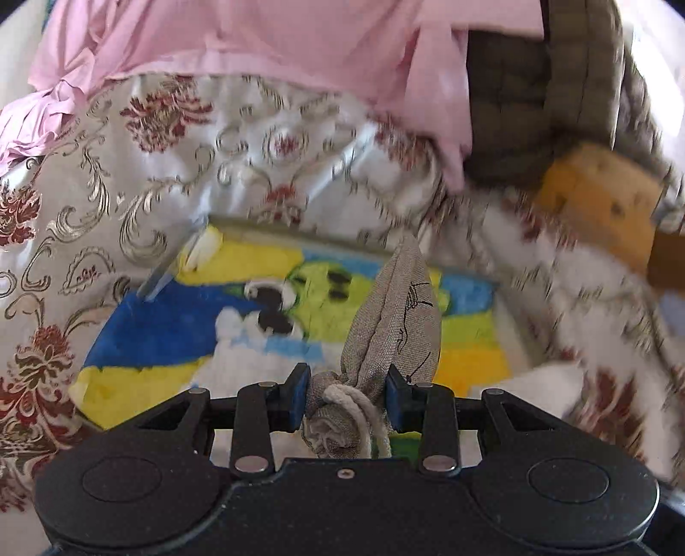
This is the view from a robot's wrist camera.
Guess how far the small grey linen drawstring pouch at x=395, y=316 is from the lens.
roughly 0.145 meters
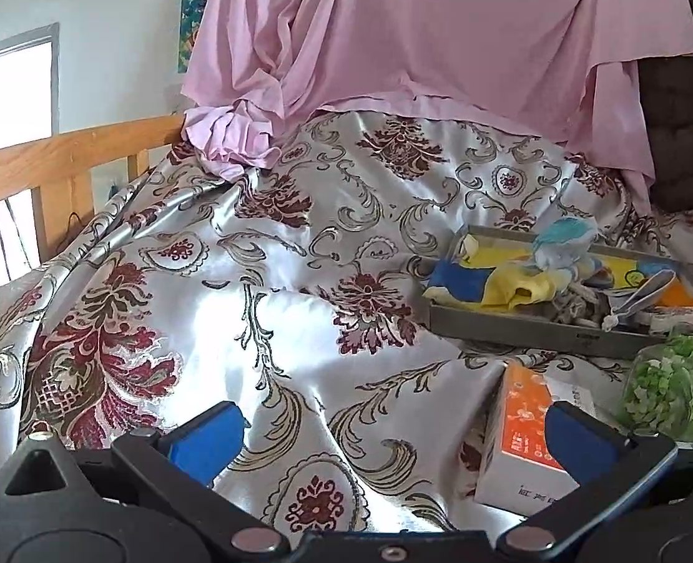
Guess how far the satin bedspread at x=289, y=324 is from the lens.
roughly 0.386 meters
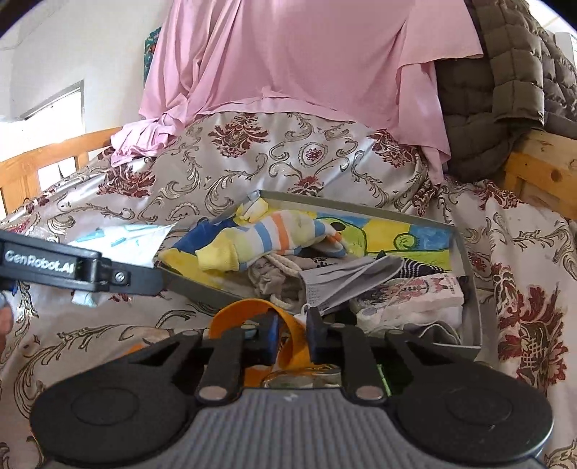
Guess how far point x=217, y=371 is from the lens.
roughly 0.064 meters
